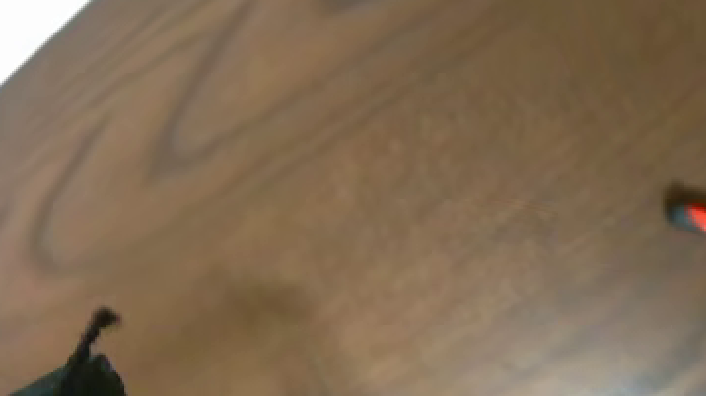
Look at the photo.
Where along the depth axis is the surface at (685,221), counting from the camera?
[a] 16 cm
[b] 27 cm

[b]

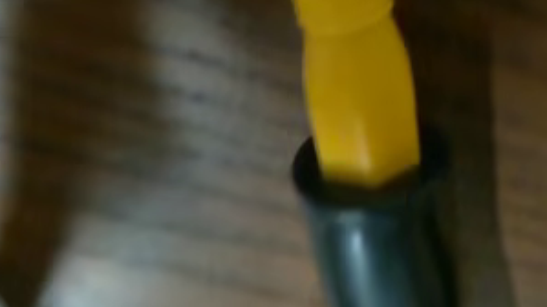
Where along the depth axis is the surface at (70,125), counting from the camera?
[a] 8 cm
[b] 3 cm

[a]

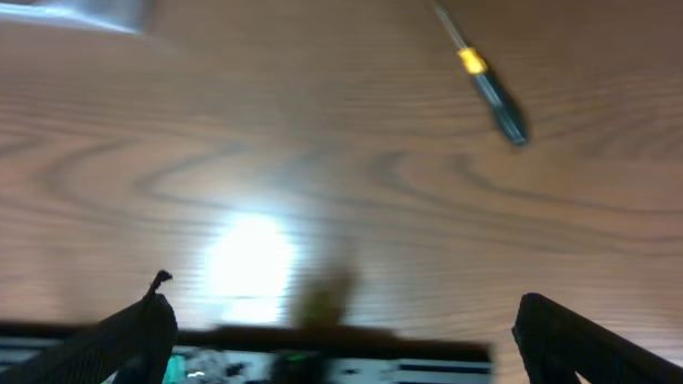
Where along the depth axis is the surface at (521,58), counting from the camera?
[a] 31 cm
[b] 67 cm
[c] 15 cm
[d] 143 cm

[a]

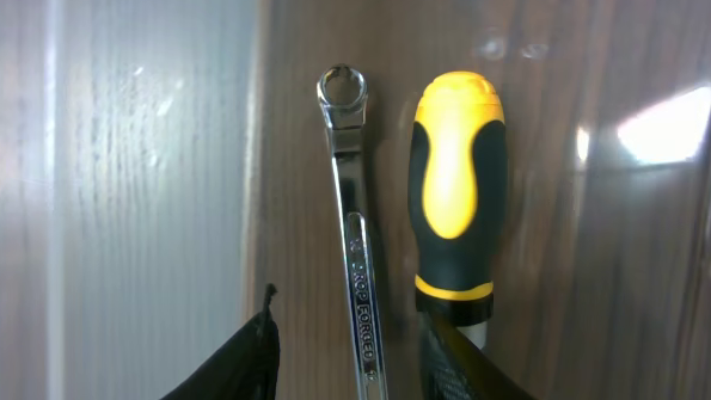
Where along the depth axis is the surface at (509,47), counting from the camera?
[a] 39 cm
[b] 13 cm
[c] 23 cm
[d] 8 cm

[b]

